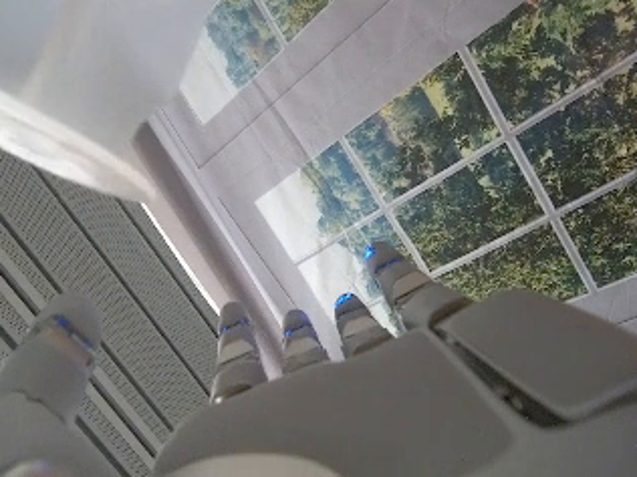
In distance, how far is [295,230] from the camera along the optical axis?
780 mm

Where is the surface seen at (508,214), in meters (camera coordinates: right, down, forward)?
(0.272, -0.031, 0.671)

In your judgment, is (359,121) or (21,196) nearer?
(359,121)

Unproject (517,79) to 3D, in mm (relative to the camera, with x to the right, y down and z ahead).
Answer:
(252, -187, 602)

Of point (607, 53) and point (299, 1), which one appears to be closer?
point (607, 53)

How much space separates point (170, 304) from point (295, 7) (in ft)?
3.968

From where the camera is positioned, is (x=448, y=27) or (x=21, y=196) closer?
(x=448, y=27)

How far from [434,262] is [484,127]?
0.203m

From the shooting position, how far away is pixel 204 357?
1646mm

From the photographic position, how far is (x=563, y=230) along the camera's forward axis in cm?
66.3

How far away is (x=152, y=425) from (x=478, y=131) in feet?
4.106

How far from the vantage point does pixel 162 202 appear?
843 mm

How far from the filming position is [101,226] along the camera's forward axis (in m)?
1.503

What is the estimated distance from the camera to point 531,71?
0.595m

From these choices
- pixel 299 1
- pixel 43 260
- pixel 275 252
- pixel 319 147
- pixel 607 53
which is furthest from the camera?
pixel 43 260

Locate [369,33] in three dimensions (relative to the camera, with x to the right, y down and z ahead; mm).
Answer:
(68, -257, 630)

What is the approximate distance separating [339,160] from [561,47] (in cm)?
31.2

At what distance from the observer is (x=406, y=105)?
651mm

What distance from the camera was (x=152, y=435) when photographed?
136.5 centimetres

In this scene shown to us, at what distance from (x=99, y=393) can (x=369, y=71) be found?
3.779 feet

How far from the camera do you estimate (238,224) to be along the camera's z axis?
809 millimetres

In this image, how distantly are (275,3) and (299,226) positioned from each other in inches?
12.48

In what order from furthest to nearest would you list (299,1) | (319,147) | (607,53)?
(319,147) > (299,1) > (607,53)
